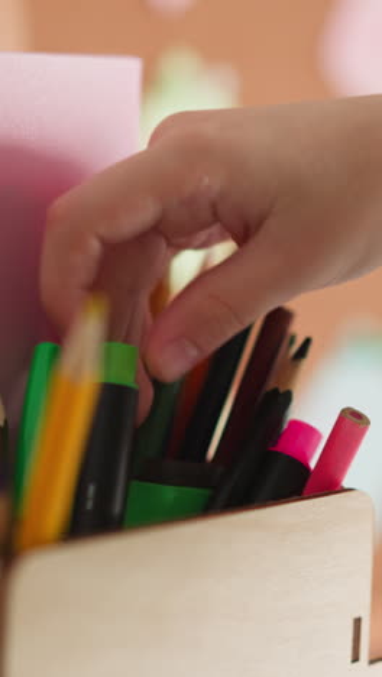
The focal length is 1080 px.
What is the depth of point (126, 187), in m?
0.302
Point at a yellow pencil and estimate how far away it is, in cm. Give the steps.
Pixel: (64, 431)
Endpoints: (35, 544), (99, 298)
Size in pixels = sqrt((99 - 35)^2 + (544 - 298)^2) = 254 px
Actual size: about 5.6 cm
Distance = focal length * actual size / size in pixels = 1080 * 5.6 / 254 = 23.8 cm
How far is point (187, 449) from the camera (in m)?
0.340
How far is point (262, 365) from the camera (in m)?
0.343
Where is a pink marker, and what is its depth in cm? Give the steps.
Pixel: (287, 465)
Endpoints: (261, 502), (311, 426)
Size in pixels = sqrt((311 - 261)^2 + (502 - 426)^2) = 91 px
Actual size: about 2.6 cm
Distance = focal length * actual size / size in pixels = 1080 * 2.6 / 91 = 30.9 cm
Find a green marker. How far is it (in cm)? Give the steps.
Pixel: (109, 446)
Endpoints: (94, 533), (126, 345)
Size in pixels = sqrt((126 - 94)^2 + (533 - 345)^2) = 191 px
Actual size: about 4.9 cm
Distance = focal length * actual size / size in pixels = 1080 * 4.9 / 191 = 27.7 cm
